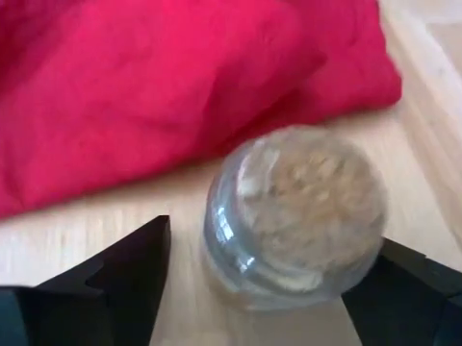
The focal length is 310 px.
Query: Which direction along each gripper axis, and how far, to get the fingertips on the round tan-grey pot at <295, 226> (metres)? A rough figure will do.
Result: Go 0.01 m right, 0.02 m up and 0.04 m back.
